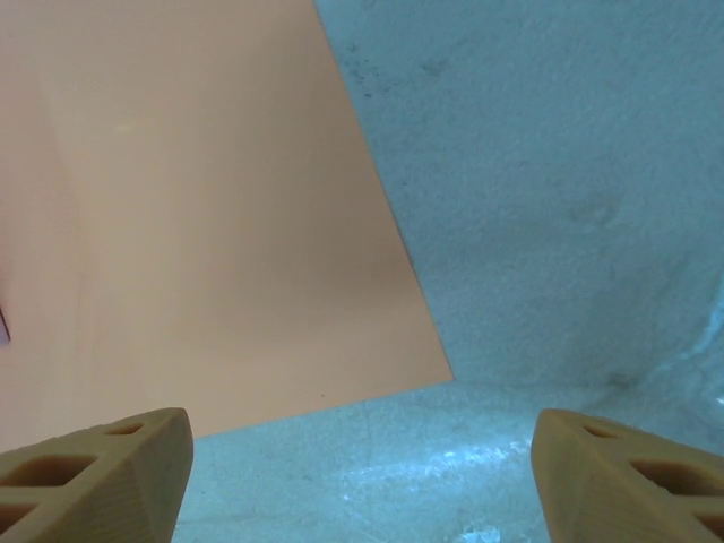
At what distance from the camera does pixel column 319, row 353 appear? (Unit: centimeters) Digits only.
13.1
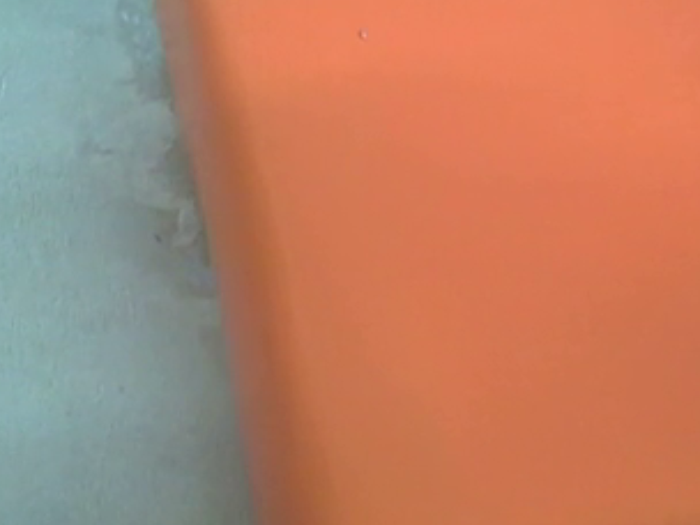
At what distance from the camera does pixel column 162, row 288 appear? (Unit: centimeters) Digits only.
22.6
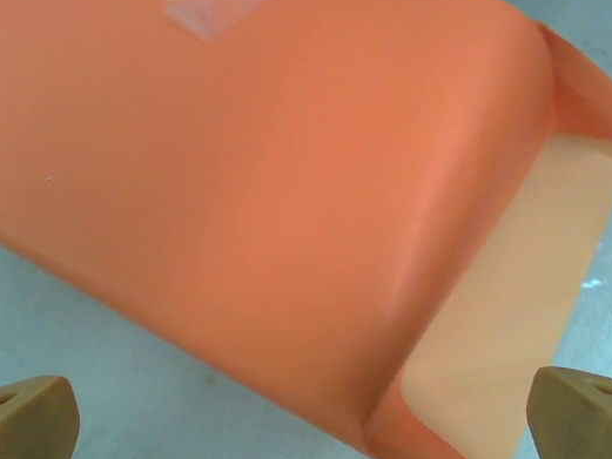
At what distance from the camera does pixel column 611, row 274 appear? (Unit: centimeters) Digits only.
20.0
